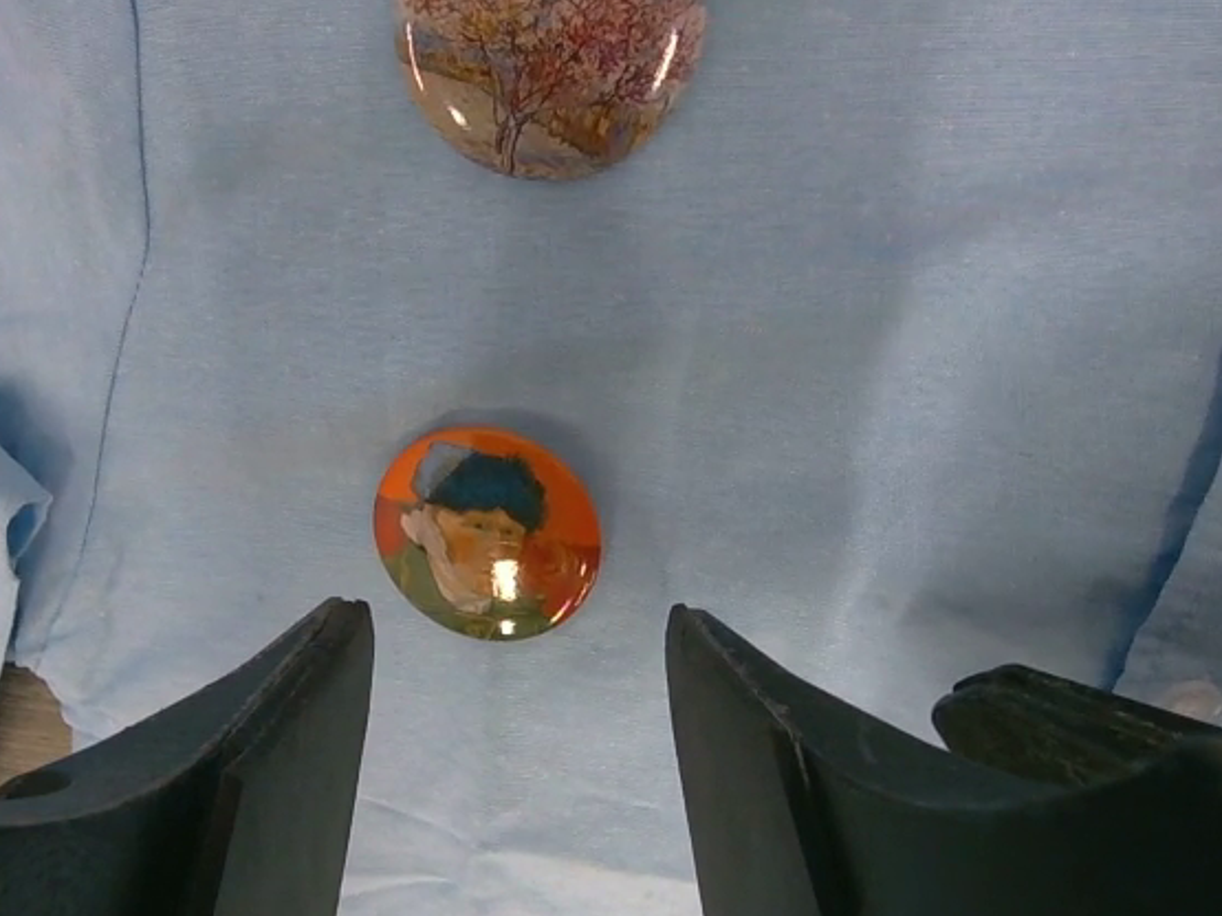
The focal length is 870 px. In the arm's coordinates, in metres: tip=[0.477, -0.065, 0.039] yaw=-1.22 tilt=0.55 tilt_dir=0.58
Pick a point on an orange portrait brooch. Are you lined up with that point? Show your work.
Orange portrait brooch: pixel (487, 536)
Where the gripper would land: (527, 591)
Gap right in the picture: about -0.007 m
Gap up in the picture: about 0.010 m
Picture right, in the arm's axes = (cos(yaw), sin(yaw)) = (cos(-1.22), sin(-1.22)) = (0.344, -0.939)
Picture up, in the arm's axes = (-sin(yaw), cos(yaw)) = (0.939, 0.344)
Move = gap right * picture right + gap up * picture up = -0.007 * (0.344, -0.939) + 0.010 * (0.939, 0.344) = (0.007, 0.010) m
Goal = tip + move = (0.477, -0.065) + (0.007, 0.010) = (0.484, -0.055) m
Distance to move = sqrt(0.007^2 + 0.010^2) = 0.012 m
Lined up (within 0.02 m)? 0.012 < 0.02, so yes
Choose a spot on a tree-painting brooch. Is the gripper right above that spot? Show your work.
Tree-painting brooch: pixel (547, 73)
Where the gripper would land: (527, 591)
Gap right in the picture: about 0.005 m
Gap up in the picture: about 0.086 m
Picture right, in the arm's axes = (cos(yaw), sin(yaw)) = (cos(-1.22), sin(-1.22)) = (0.344, -0.939)
Picture up, in the arm's axes = (-sin(yaw), cos(yaw)) = (0.939, 0.344)
Move = gap right * picture right + gap up * picture up = 0.005 * (0.344, -0.939) + 0.086 * (0.939, 0.344) = (0.082, 0.025) m
Goal = tip + move = (0.477, -0.065) + (0.082, 0.025) = (0.559, -0.040) m
Distance to move = sqrt(0.082^2 + 0.025^2) = 0.086 m
Lined up (within 0.02 m)? 0.086 >= 0.02, so no
